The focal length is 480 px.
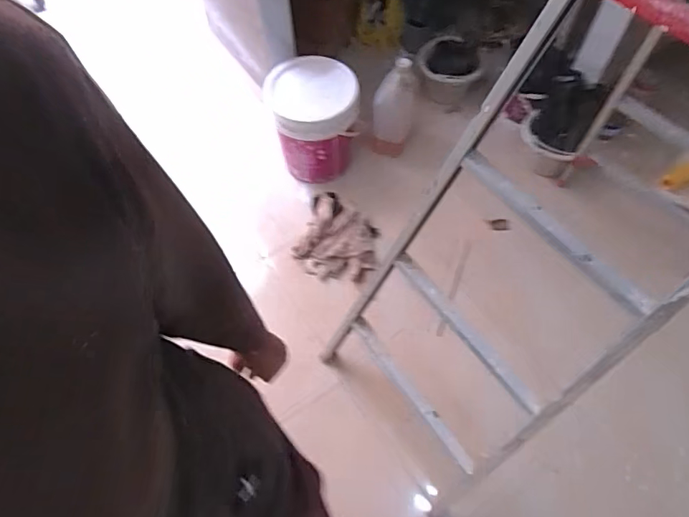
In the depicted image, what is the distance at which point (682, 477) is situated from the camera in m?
1.35

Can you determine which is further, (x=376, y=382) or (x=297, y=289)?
(x=297, y=289)

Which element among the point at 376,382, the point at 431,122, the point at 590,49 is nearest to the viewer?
the point at 376,382

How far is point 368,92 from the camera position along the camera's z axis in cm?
208.2

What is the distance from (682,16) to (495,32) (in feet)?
6.08

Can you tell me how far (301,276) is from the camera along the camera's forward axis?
63.18 inches

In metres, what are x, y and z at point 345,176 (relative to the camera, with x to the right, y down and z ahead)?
(0.005, -0.302, 1.754)

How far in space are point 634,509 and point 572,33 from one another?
1422mm

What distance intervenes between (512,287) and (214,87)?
5.466 feet

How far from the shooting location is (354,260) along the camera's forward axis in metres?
1.57

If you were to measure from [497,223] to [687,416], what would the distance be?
2.594 ft

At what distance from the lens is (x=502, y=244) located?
1614 mm

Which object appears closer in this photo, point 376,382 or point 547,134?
point 376,382

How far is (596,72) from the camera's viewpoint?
5.105ft

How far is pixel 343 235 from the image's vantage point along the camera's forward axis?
1.60 metres

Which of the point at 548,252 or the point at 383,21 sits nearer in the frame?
the point at 548,252

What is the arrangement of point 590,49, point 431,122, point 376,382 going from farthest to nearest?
point 431,122
point 590,49
point 376,382

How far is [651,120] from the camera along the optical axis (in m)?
1.23

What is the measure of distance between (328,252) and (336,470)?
66.7 centimetres

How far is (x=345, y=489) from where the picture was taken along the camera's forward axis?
119.7 centimetres

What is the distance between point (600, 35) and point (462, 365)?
1.11 m

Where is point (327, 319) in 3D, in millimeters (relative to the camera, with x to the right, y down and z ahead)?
(-55, 190, 1519)

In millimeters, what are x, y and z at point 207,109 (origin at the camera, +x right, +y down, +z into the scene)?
(-683, -744, 2374)
